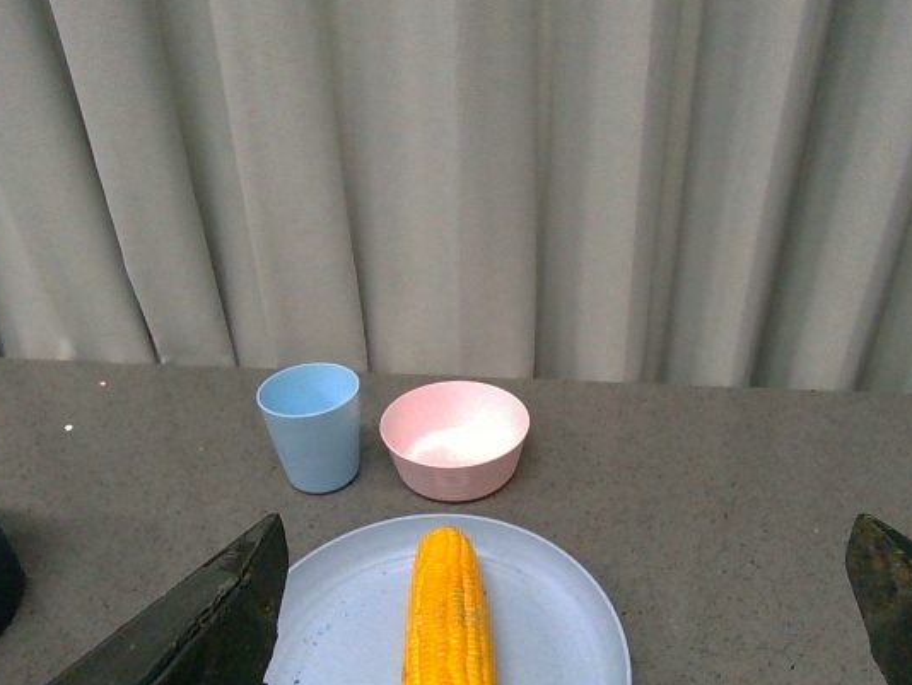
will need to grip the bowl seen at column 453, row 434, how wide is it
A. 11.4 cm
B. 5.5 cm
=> A.
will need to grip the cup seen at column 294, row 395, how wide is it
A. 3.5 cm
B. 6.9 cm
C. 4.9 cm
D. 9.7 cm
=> B.
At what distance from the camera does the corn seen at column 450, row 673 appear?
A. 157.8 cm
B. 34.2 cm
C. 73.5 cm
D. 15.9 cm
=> B.
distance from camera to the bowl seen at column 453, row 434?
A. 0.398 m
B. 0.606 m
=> B.
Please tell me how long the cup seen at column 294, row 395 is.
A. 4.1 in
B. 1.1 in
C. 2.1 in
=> A.
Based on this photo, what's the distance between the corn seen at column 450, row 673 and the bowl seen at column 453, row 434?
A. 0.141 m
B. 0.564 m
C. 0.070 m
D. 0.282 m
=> D.
